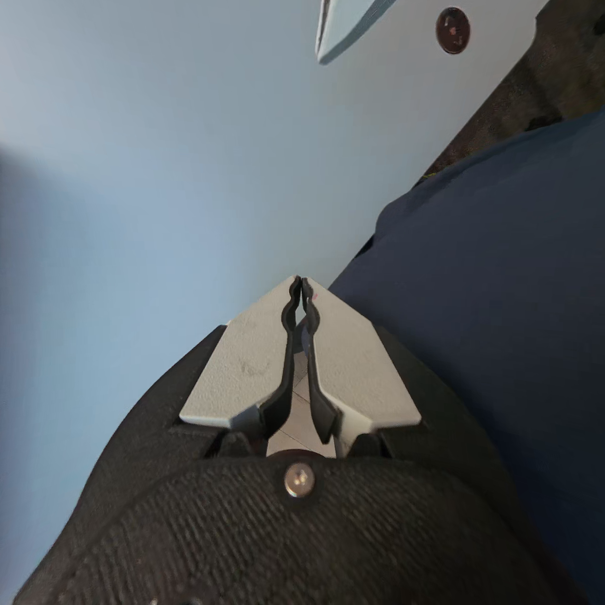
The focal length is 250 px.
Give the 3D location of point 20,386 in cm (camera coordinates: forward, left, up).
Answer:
(19.9, 22.1, -6.6)

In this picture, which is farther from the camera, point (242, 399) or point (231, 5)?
point (231, 5)

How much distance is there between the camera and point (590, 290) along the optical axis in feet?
0.345

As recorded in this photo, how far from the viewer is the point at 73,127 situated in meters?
0.182

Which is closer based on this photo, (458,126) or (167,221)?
(167,221)

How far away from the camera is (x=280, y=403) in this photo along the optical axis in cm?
7.1

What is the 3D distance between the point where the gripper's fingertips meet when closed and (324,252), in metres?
0.087

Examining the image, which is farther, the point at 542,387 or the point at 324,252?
the point at 324,252

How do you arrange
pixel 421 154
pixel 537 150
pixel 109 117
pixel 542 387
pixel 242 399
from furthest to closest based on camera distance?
1. pixel 421 154
2. pixel 109 117
3. pixel 537 150
4. pixel 542 387
5. pixel 242 399

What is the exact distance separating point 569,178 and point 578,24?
1825 mm

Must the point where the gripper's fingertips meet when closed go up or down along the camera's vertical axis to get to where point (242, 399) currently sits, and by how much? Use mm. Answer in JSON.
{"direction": "down", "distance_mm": 41}

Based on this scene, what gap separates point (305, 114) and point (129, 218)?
16.5cm

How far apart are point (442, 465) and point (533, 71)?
1.738 metres

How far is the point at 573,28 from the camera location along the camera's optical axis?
1.090m

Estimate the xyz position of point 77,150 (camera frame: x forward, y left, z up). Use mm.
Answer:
(184, 164, 110)

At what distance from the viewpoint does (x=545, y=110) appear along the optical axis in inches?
44.05

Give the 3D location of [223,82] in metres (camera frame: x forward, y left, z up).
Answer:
(0.196, 0.061, 0.170)

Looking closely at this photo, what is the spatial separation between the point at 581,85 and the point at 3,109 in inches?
75.99

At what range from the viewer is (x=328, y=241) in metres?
0.230

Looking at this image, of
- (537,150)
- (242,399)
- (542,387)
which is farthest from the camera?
(537,150)

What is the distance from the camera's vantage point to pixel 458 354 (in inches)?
5.16

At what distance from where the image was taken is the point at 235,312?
0.734 ft

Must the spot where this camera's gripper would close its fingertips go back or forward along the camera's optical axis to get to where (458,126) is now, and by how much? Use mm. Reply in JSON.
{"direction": "forward", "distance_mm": 85}

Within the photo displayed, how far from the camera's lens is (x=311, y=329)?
111mm

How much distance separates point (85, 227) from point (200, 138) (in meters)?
0.111

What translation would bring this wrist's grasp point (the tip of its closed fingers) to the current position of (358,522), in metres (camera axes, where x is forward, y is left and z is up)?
(-0.108, -0.010, -0.053)

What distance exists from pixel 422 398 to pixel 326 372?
0.027 metres
